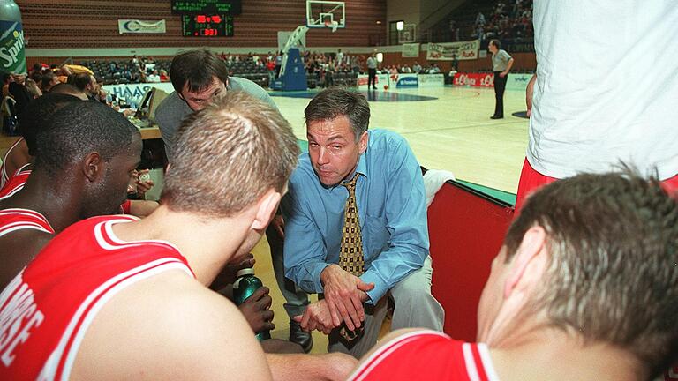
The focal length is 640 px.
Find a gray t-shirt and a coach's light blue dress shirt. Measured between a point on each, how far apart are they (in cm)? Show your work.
Gray t-shirt: at (182, 109), depth ≈ 221.3 cm
Coach's light blue dress shirt: at (375, 212), depth ≈ 159.8 cm
Gap in the image plane ≈ 71.5 cm
Depth gap = 221.3 − 159.8 = 61.5 cm
Total distance = √(gap in the image plane² + depth gap²) = √(71.5² + 61.5²) = 94.3 cm
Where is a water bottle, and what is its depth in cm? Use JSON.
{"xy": [246, 291], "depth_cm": 146.4}
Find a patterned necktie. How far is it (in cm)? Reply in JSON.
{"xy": [351, 250], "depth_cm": 160.6}
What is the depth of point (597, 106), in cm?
117.3
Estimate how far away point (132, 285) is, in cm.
83.0
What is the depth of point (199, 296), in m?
0.83
